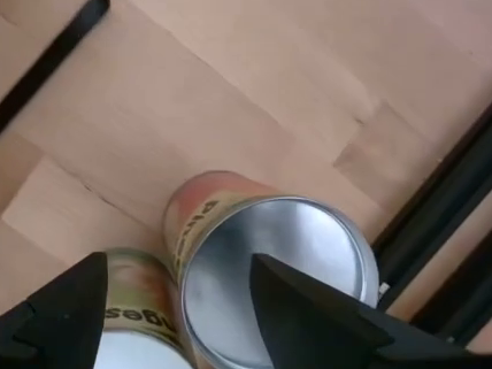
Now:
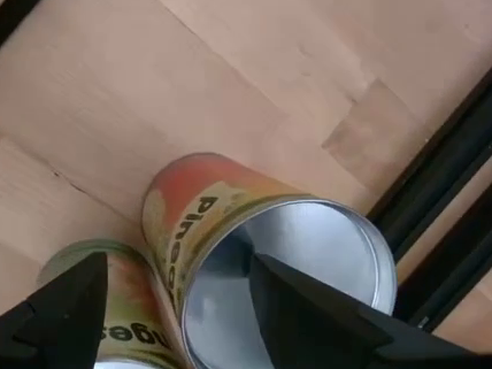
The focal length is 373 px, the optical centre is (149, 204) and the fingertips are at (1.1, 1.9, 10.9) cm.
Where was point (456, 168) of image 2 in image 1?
[467, 187]
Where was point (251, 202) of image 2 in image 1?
[242, 201]
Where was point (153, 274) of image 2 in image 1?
[170, 277]
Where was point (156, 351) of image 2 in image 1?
[164, 331]
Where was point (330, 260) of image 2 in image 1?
[318, 256]
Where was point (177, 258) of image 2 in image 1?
[182, 251]
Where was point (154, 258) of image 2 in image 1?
[169, 258]
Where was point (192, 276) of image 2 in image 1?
[191, 262]
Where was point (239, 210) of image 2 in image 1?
[232, 207]
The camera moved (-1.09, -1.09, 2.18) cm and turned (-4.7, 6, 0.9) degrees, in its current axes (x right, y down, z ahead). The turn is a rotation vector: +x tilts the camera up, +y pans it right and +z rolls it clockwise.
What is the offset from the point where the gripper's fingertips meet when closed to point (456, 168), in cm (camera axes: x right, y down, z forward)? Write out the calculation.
Match in image 1: (467, 187)
Lens distortion: small
Without the rotation = (467, 187) rotated by (4.7, -6, -0.9) degrees = (406, 154)
Shift in x = 406 - 456 = -50 px
Pixels from centre = 406 - 149 = 257 px
Depth = (focal length * move right - pixels from centre * move ahead) / shift = (373 * (-1.09) - 257 * 2.18) / (-50) = (-406.57 - 560.26) / (-50) = -966.83 / (-50) = 19.3 cm
Right of the camera: about 16.2 cm
Down from the camera: about -1.9 cm
Offset = (right, down, depth) - fingertips = (16.2, -1.9, 19.3) - (1.1, 1.9, 10.9) = (15.1, -3.8, 8.4) cm
Between the fingers? no
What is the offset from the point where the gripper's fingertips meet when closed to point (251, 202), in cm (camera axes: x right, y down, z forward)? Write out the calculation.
Match in image 1: (242, 201)
Lens distortion: small
Without the rotation = (242, 201) rotated by (4.7, -6, -0.9) degrees = (201, 170)
Shift in x = 201 - 251 = -50 px
Pixels from centre = 201 - 149 = 52 px
Depth = (focal length * move right - pixels from centre * move ahead) / shift = (373 * (-1.09) - 52 * 2.18) / (-50) = (-406.57 - 113.36) / (-50) = -519.93 / (-50) = 10.4 cm
Right of the camera = (x - centre x) * depth / focal length = (251 - 149) * 10.4 / 373 = 2.8 cm
Down from the camera = (y - centre y) * depth / focal length = (202 - 204) * 10.4 / 373 = -0.1 cm
Offset = (right, down, depth) - fingertips = (2.8, -0.1, 10.4) - (1.1, 1.9, 10.9) = (1.7, -2.0, -0.5) cm
Between the fingers? no
